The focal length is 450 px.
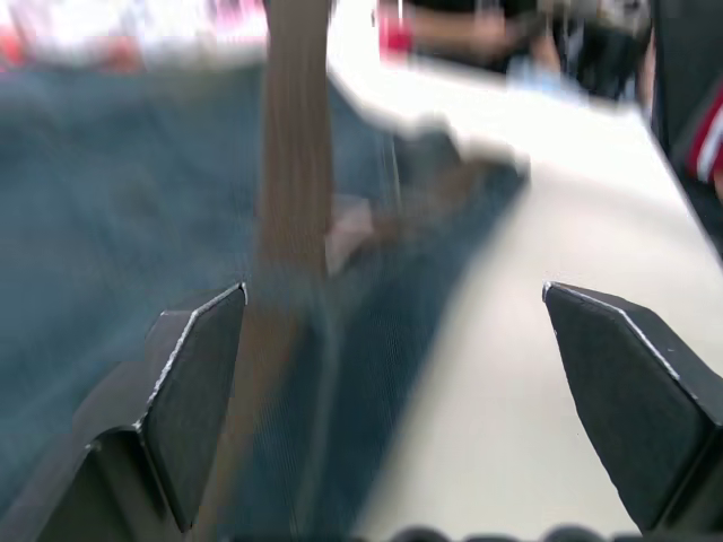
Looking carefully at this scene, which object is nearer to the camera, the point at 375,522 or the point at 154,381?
the point at 154,381

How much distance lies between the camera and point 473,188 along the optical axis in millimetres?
315

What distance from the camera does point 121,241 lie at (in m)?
0.242

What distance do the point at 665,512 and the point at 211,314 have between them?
79 mm

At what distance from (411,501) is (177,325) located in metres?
0.109

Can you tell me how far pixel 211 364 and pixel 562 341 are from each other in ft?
0.235

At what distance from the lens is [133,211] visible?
0.265 metres

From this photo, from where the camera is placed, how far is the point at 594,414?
0.268ft

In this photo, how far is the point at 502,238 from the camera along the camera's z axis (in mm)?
288

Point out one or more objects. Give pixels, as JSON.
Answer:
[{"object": "strap", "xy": [297, 157]}]

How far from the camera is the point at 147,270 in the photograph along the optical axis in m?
0.223

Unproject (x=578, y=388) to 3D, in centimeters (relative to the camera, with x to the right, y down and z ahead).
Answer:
(4.3, 2.3, 8.8)

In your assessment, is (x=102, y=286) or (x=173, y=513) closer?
(x=173, y=513)

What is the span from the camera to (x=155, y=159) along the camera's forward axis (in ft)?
1.027

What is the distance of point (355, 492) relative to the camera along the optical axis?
14.1 centimetres

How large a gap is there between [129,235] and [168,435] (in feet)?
0.702

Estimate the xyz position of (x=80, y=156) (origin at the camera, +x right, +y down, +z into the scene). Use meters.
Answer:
(-0.196, -0.080, 0.305)
